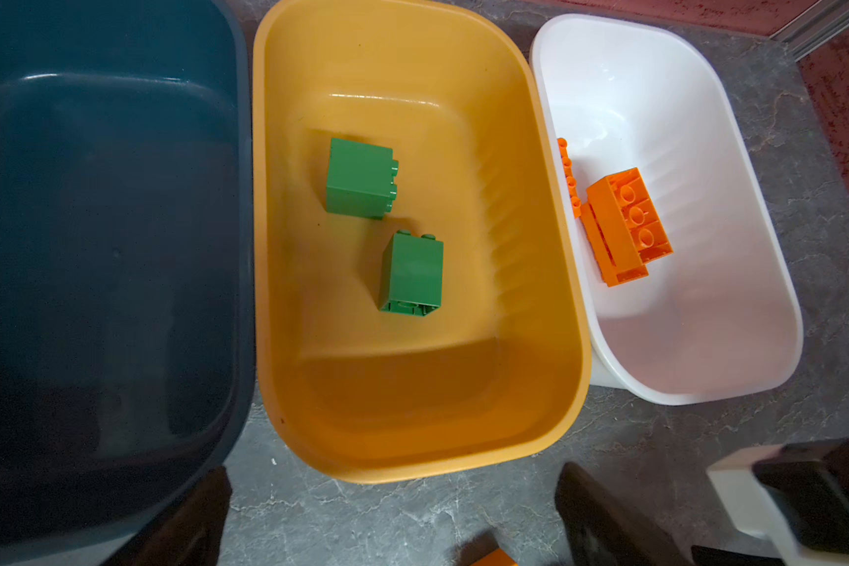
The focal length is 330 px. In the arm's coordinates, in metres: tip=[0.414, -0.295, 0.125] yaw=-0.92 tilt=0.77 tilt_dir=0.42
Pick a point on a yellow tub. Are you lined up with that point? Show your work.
Yellow tub: pixel (394, 397)
Where the gripper would land if lowered vertically: (363, 454)
Offset right in the image ≈ 0.028 m
Offset up in the image ≈ 0.022 m
Image right, in the arm's axes = (cos(yaw), sin(yaw)) = (cos(-0.92), sin(-0.92)) = (0.606, -0.796)
Image up, in the arm's axes = (-sin(yaw), cos(yaw)) = (0.796, 0.606)
Move = offset right · image right + offset up · image up = 0.028 · (0.606, -0.796) + 0.022 · (0.796, 0.606) = (0.034, -0.009) m
New position = tip + move = (0.414, -0.295) + (0.034, -0.009) = (0.448, -0.304) m
Distance to move = √(0.034² + (-0.009)²) = 0.035 m
Lined up (within 0.02 m)? 0.035 ≥ 0.02, so no
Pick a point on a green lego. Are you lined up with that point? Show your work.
Green lego: pixel (362, 169)
Where the gripper would land if lowered vertically: (363, 454)
Offset right in the image ≈ 0.000 m
Offset up in the image ≈ 0.146 m
Image right, in the arm's axes = (cos(yaw), sin(yaw)) = (cos(-0.92), sin(-0.92)) = (0.606, -0.796)
Image up, in the arm's axes = (-sin(yaw), cos(yaw)) = (0.796, 0.606)
Move = offset right · image right + offset up · image up = 0.000 · (0.606, -0.796) + 0.146 · (0.796, 0.606) = (0.116, 0.088) m
New position = tip + move = (0.414, -0.295) + (0.116, 0.088) = (0.530, -0.207) m
Distance to move = √(0.116² + 0.088²) = 0.146 m
Lined up (within 0.02 m)? 0.146 ≥ 0.02, so no
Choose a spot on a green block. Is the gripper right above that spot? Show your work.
Green block: pixel (411, 280)
Where the gripper would land if lowered vertically: (363, 454)
Offset right in the image ≈ 0.030 m
Offset up in the image ≈ 0.083 m
Image right, in the arm's axes = (cos(yaw), sin(yaw)) = (cos(-0.92), sin(-0.92)) = (0.606, -0.796)
Image up, in the arm's axes = (-sin(yaw), cos(yaw)) = (0.796, 0.606)
Move = offset right · image right + offset up · image up = 0.030 · (0.606, -0.796) + 0.083 · (0.796, 0.606) = (0.084, 0.026) m
New position = tip + move = (0.414, -0.295) + (0.084, 0.026) = (0.498, -0.269) m
Distance to move = √(0.084² + 0.026²) = 0.088 m
Lined up (within 0.02 m)? 0.088 ≥ 0.02, so no
